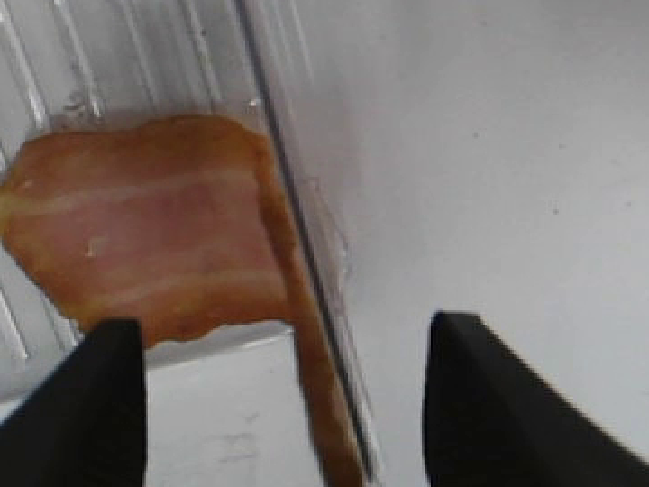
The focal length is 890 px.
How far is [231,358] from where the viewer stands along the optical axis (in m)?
0.195

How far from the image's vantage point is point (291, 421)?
0.666 ft

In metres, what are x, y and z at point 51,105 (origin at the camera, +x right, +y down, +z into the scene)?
(-0.053, -0.027, 0.168)

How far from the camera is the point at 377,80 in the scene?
0.556ft

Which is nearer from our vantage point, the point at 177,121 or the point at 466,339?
the point at 466,339

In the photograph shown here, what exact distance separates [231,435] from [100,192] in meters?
0.067

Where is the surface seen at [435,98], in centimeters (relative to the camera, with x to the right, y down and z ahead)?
(2.2, -2.8, 17.2)

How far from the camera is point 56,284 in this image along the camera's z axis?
17.8 centimetres

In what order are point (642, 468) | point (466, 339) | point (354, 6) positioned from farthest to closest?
1. point (354, 6)
2. point (466, 339)
3. point (642, 468)

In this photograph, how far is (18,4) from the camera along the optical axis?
0.159 metres

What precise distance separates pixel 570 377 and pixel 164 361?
88 millimetres

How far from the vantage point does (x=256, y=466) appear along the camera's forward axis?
20.8 centimetres

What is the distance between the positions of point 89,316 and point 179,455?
43 mm

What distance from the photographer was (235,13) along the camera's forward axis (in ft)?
0.530

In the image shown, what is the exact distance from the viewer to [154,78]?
167mm

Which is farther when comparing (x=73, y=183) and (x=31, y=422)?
(x=73, y=183)

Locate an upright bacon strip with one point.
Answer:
(319, 404)
